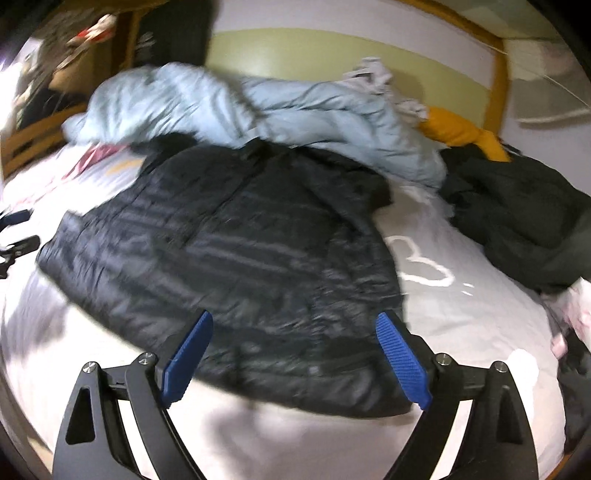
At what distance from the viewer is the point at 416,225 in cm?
42.3

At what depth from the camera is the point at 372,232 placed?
1.055ft

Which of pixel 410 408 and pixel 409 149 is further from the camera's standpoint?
pixel 409 149

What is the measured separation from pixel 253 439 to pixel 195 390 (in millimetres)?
61

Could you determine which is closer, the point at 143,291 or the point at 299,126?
the point at 143,291

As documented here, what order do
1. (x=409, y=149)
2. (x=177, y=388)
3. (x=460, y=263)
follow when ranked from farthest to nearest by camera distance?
(x=409, y=149), (x=460, y=263), (x=177, y=388)

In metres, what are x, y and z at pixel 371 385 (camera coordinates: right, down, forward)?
(0.064, 0.115, 0.159)

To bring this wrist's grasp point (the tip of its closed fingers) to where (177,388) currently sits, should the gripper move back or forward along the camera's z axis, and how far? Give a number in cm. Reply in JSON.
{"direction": "back", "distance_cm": 6.5}

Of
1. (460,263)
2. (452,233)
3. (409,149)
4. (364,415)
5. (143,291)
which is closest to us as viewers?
(364,415)

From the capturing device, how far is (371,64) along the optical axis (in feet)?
2.07

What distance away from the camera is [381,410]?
144 mm

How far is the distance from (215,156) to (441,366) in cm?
54.3

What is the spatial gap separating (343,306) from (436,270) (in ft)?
0.65

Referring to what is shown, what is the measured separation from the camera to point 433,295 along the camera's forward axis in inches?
10.44

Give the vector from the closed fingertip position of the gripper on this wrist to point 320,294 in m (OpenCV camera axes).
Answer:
(0.025, 0.011, 0.103)

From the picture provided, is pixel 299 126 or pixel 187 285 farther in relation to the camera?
pixel 299 126

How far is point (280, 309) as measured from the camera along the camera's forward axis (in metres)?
0.21

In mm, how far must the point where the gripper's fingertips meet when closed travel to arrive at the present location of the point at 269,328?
79

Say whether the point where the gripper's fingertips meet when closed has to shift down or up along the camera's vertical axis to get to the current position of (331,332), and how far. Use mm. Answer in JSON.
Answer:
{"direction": "down", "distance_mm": 41}

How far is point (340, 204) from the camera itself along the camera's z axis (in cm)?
37.1

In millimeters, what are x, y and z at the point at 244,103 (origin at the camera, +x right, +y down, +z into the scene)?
(-166, -475, 617)

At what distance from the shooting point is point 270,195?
399mm

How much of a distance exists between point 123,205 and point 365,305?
0.44m

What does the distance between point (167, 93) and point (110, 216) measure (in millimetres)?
629

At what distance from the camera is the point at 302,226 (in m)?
0.33

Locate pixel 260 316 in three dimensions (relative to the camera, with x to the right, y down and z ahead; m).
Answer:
(-0.032, 0.063, 0.203)

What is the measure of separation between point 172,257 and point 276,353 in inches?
6.65
